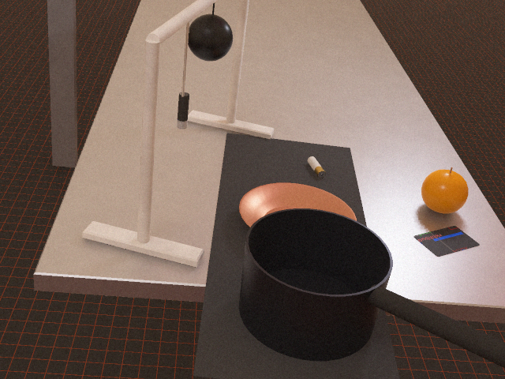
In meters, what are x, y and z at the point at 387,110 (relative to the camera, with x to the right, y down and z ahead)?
(0.281, -0.163, 1.408)

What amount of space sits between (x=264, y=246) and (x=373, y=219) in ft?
0.827

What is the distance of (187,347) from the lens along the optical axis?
1650 millimetres

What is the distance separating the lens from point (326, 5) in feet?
6.789

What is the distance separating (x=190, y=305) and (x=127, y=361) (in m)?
0.256

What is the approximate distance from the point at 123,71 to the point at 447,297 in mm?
843

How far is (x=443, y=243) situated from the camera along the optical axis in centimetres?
99.4

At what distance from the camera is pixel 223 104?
52.51 inches

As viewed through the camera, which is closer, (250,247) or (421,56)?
(250,247)

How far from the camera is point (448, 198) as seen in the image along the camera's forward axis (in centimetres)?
103.1

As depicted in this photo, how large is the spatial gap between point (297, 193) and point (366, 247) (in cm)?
22.7

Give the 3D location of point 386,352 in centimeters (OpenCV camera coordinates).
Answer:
(15.4, 18.8, 78.0)

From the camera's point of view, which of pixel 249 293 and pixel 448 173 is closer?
pixel 249 293

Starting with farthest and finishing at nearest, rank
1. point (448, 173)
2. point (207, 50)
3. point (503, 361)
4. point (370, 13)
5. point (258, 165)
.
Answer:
point (370, 13), point (258, 165), point (448, 173), point (207, 50), point (503, 361)

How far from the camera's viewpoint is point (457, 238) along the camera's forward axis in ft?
3.312

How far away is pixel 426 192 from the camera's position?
105.0 cm

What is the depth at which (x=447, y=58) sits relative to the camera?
153.15 inches
